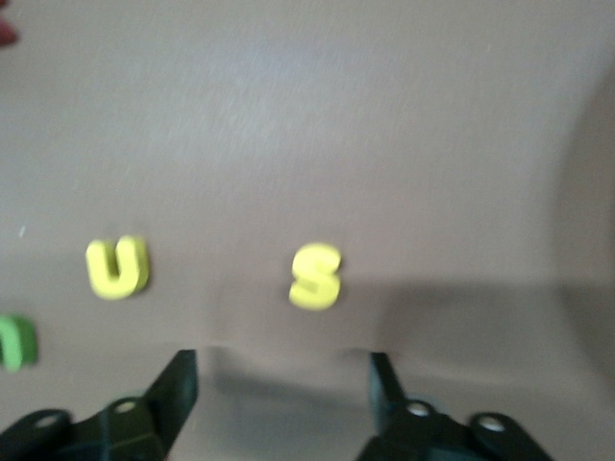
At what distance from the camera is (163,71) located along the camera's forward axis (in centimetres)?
16.1

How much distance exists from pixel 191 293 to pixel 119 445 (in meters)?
0.078

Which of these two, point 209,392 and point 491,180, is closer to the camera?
point 491,180

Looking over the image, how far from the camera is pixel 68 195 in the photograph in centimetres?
17.0

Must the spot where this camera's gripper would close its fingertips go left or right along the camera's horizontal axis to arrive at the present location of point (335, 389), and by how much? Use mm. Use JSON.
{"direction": "right", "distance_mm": 22}

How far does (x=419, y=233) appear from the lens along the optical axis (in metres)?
0.152

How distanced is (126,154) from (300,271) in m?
0.094

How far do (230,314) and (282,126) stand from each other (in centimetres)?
8.5

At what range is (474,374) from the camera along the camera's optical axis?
0.499 ft

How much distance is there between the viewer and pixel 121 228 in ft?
0.550

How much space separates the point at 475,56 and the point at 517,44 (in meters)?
0.016

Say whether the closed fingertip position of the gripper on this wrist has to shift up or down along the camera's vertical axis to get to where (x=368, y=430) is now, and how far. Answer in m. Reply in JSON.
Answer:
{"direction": "down", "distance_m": 0.026}

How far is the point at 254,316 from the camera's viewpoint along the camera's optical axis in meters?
0.162

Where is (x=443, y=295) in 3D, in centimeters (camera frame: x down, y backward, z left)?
(2.6, -15.2, -5.5)

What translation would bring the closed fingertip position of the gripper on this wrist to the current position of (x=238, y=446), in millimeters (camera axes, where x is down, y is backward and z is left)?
(37, -3, 21)

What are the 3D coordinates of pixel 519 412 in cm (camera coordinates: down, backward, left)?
(7.4, -15.1, -8.6)

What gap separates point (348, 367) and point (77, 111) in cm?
16.6

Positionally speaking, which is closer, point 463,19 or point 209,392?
point 463,19

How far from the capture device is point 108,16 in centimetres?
16.2

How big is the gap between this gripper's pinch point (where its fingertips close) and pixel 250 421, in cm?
3.0

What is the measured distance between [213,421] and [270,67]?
158mm

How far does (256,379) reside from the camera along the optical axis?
0.539 ft

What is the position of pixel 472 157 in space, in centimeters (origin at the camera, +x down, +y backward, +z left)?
(-2.9, -14.7, -6.4)

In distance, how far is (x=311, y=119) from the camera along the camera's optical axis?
0.505ft

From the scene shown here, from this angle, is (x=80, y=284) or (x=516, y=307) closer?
(x=516, y=307)
